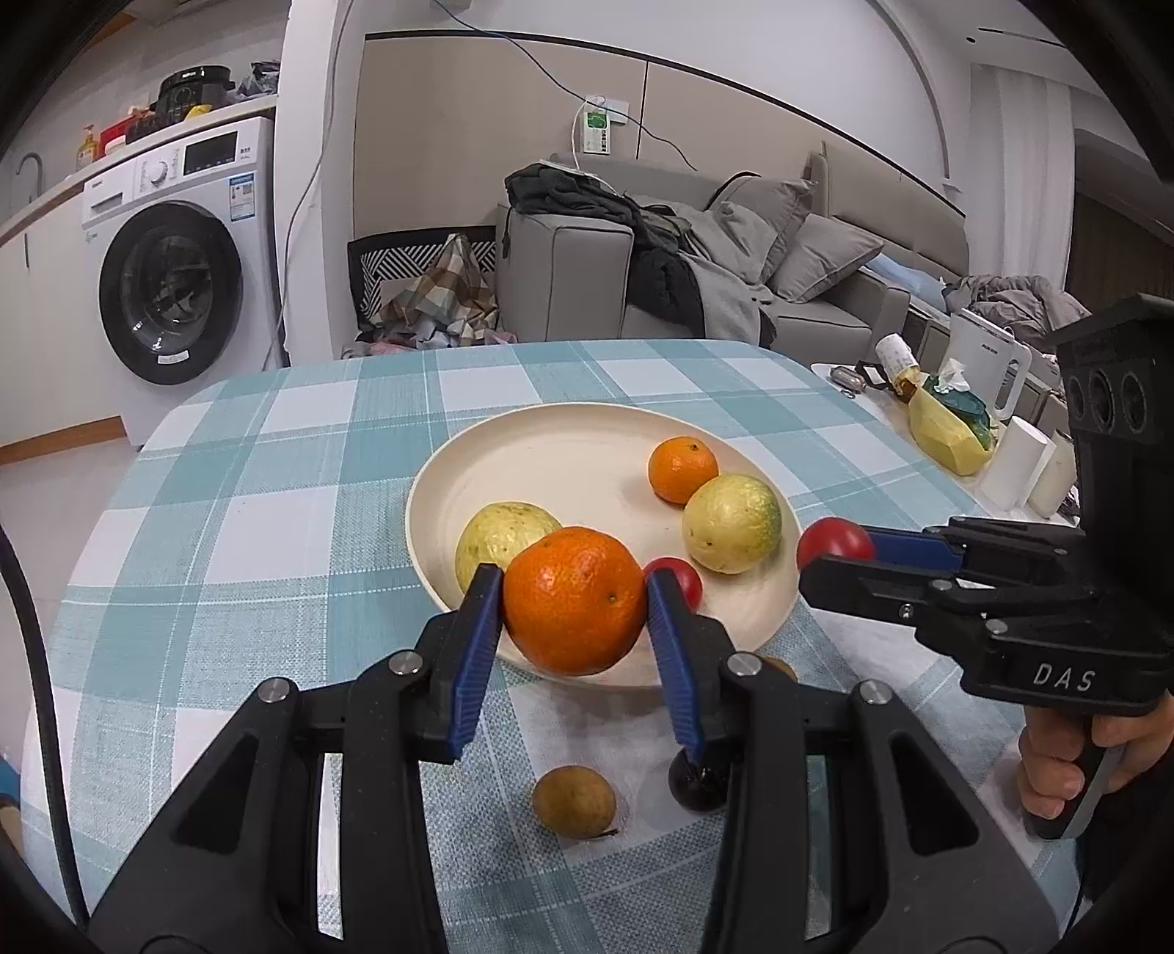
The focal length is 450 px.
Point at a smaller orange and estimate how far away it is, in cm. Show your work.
Position in the image: (682, 465)
Endpoints: (654, 490), (705, 445)
Apparent size = √((705 − 654)² + (490 − 445)²) = 68 px
Real size ≈ 3.8 cm
Depth = focal length × real size ÷ apparent size = 450 × 3.8 ÷ 68 = 25.1 cm
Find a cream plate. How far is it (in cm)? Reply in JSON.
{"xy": [577, 461], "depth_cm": 27.6}
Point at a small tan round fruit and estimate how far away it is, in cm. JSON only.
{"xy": [572, 800], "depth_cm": 10.5}
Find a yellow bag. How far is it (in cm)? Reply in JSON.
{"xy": [939, 432], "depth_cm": 49.4}
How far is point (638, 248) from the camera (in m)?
0.942
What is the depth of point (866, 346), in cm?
128.3
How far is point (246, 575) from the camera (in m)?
0.179
